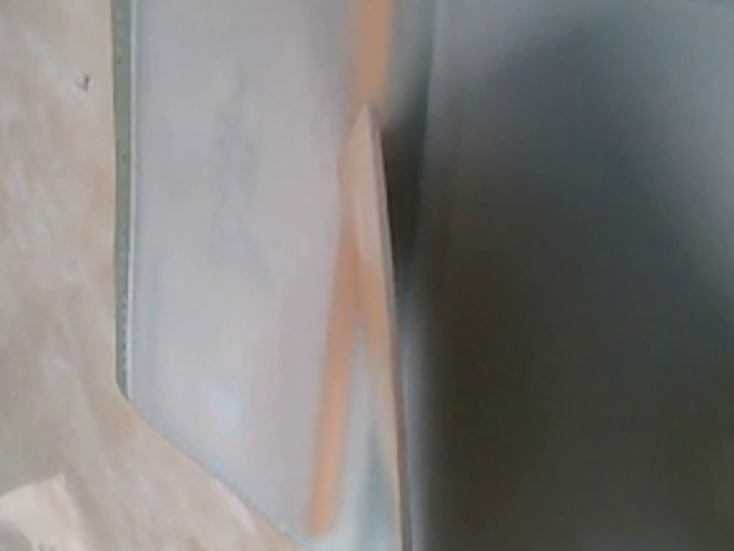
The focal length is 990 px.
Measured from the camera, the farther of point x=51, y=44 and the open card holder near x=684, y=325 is point x=51, y=44.
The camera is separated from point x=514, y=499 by 118 millimeters.
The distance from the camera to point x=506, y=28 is 105 millimeters.
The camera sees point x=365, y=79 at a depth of 125 millimeters.
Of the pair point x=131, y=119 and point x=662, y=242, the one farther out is point x=131, y=119.
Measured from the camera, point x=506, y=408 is 116 millimeters away.
